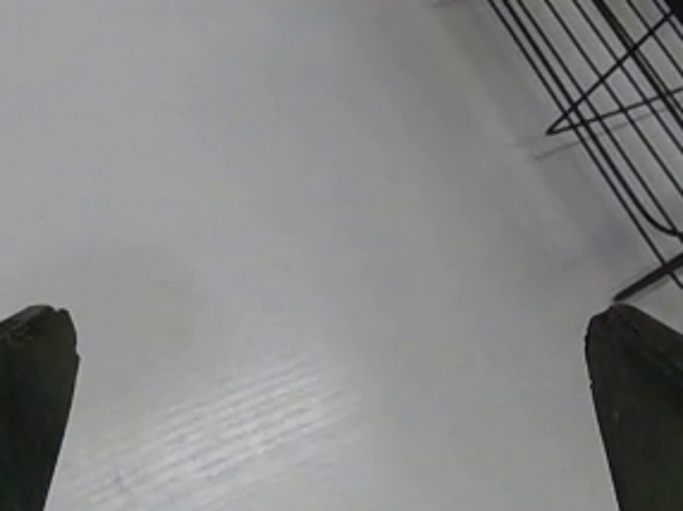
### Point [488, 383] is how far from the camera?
17.9 inches

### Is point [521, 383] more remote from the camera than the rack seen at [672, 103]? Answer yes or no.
no

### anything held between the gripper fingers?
no, nothing

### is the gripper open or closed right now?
open

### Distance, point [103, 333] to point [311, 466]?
4.0 inches

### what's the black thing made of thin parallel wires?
a wire rack

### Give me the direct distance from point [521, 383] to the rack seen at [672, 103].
8.9 inches

